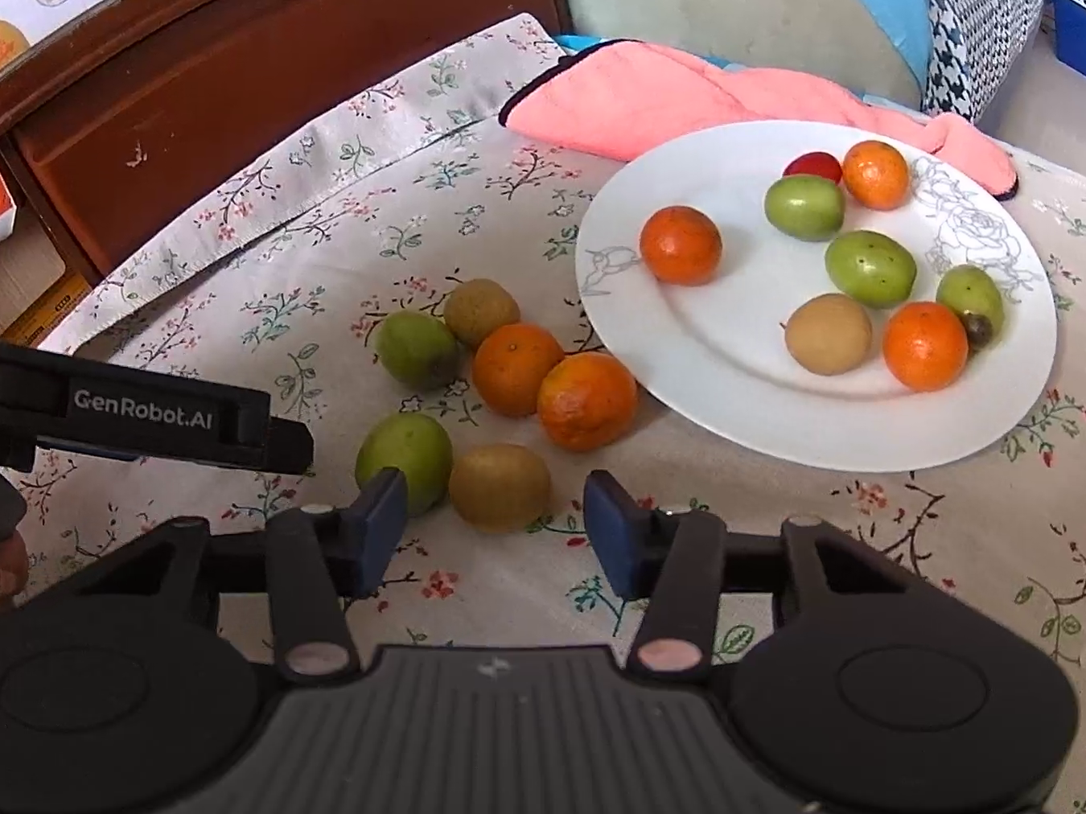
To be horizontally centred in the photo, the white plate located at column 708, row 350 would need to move left.
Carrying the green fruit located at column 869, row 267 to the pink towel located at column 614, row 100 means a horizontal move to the left in the frame.
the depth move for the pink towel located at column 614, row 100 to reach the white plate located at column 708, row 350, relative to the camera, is closer
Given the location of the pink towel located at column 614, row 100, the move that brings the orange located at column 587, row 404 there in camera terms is 41 millimeters to the right, 155 millimeters up and 139 millimeters forward.
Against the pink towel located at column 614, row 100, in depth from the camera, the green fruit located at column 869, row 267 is closer.
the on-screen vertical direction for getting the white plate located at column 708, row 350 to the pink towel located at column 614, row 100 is up
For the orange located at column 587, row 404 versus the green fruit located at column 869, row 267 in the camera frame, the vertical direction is down.
